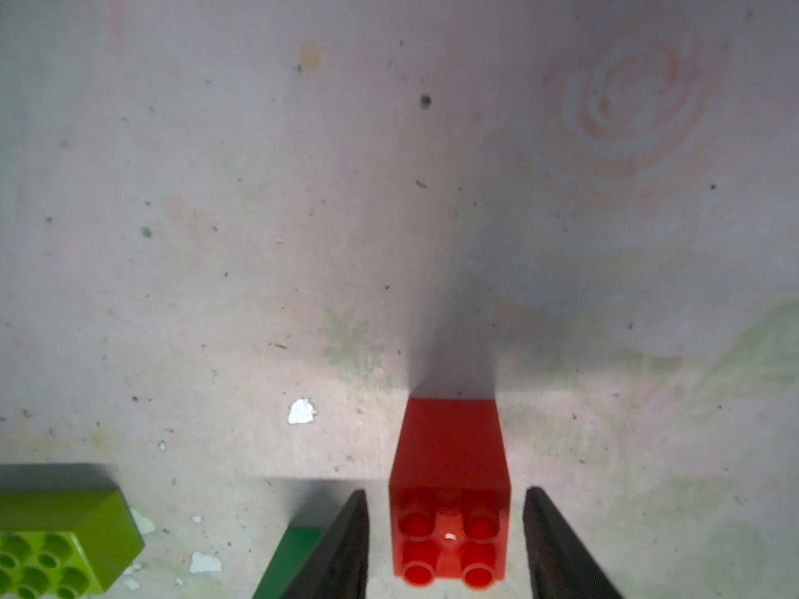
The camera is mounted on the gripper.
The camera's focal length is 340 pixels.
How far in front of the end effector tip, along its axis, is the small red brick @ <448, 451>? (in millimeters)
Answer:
It's 5 mm.
